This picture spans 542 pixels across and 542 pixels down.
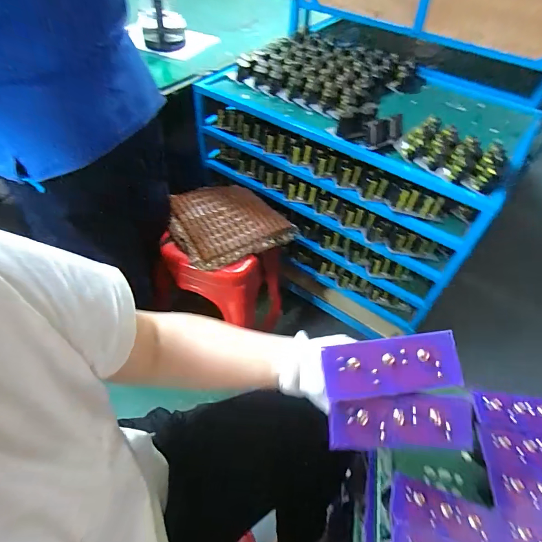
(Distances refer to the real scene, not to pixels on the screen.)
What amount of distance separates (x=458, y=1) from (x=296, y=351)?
114.5 cm

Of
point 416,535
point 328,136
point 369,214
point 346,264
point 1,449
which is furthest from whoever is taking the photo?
point 346,264

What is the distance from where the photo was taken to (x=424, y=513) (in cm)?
44.9

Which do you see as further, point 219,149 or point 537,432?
point 219,149

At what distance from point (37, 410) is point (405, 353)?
1.049 feet

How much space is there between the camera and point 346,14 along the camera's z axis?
1.204 metres

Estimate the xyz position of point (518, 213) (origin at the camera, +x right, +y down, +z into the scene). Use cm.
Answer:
(124.1, -29.0, 181.5)

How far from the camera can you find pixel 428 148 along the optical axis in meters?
0.833

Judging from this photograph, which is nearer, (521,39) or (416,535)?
(416,535)

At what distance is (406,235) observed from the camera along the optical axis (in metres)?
0.951

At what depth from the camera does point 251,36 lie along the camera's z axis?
137.7 centimetres

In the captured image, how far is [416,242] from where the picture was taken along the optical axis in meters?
0.972

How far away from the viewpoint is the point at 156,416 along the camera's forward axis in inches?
22.72

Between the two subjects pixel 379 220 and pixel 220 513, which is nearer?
pixel 220 513

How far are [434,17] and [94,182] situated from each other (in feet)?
3.565

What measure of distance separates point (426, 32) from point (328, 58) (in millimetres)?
298

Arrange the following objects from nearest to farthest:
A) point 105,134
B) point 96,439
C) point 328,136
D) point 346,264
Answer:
point 96,439 < point 105,134 < point 328,136 < point 346,264

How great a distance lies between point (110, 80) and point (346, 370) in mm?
620

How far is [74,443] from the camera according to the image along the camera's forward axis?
26.5 centimetres

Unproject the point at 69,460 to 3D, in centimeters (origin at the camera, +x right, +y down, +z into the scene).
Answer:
(-14.4, 13.5, 25.8)

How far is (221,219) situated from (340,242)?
376 millimetres

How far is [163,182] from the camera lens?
1.019 meters

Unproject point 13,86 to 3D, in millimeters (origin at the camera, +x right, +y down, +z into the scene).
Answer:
(-383, -274, 538)
